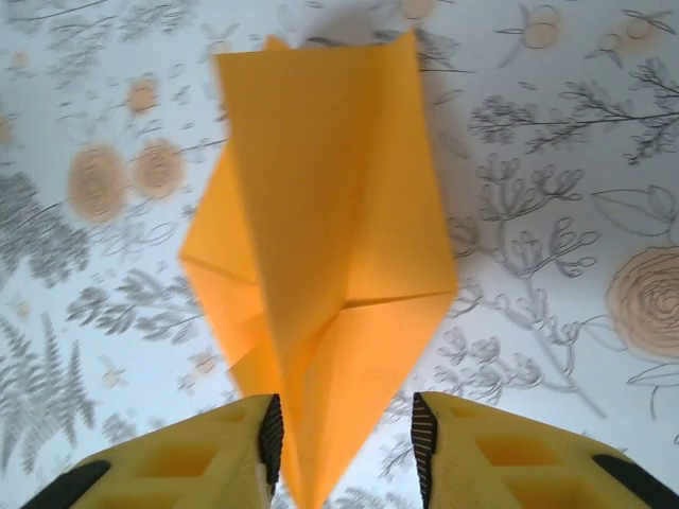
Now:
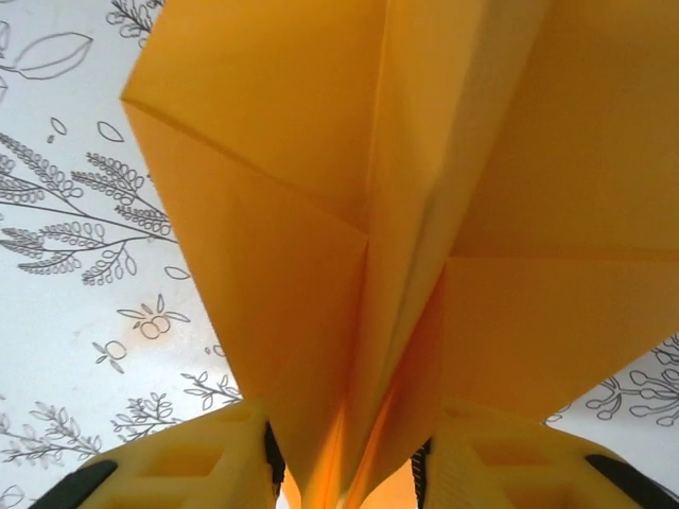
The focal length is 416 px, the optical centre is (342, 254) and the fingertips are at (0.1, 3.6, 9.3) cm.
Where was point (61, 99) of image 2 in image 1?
[164, 252]
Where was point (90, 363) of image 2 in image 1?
[176, 390]
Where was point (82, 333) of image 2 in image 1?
[171, 373]
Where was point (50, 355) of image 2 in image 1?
[156, 386]
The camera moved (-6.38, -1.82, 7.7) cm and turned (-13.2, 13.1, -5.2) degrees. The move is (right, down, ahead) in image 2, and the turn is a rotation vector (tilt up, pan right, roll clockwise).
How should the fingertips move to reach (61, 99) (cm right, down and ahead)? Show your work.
In image 1: (164, 252)
Lens distortion: small
Without the rotation = (164, 252) rotated by (13.2, -13.1, 5.2) degrees = (33, 122)
Shift in x = 33 - 61 = -28 px
Pixels from centre = 33 - 342 = -309 px
Depth = (focal length * move right - pixels from centre * move ahead) / shift = (416 * (-6.38) - (-309) * 7.7) / (-28) = (-2654.08 - (-2379.3)) / (-28) = -274.78 / (-28) = 9.8 cm
Right of the camera = (x - centre x) * depth / focal length = (61 - 342) * 9.8 / 416 = -6.6 cm
Down from the camera = (y - centre y) * depth / focal length = (99 - 254) * 9.8 / 416 = -3.7 cm
Offset = (right, down, depth) - fingertips = (-6.6, -3.7, 9.8) - (0.1, 3.6, 9.3) = (-6.7, -7.3, 0.5) cm
Would the fingertips close on that exact spot? no
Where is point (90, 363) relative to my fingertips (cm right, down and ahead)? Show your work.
In image 1: (176, 390)
Lens distortion: small
Without the rotation = (176, 390) rotated by (13.2, -13.1, 5.2) degrees = (55, 279)
Shift in y = 279 - 363 = -84 px
Pixels from centre = 279 - 254 = 25 px
Depth = (focal length * move down - pixels from centre * move ahead) / shift = (416 * (-1.82) - 25 * 7.7) / (-84) = (-757.12 - 192.5) / (-84) = -949.62 / (-84) = 11.3 cm
Right of the camera = (x - centre x) * depth / focal length = (90 - 342) * 11.3 / 416 = -6.8 cm
Down from the camera = (y - centre y) * depth / focal length = (363 - 254) * 11.3 / 416 = 3.0 cm
Offset = (right, down, depth) - fingertips = (-6.8, 3.0, 11.3) - (0.1, 3.6, 9.3) = (-6.9, -0.6, 2.0) cm
Would the fingertips close on that exact spot? no
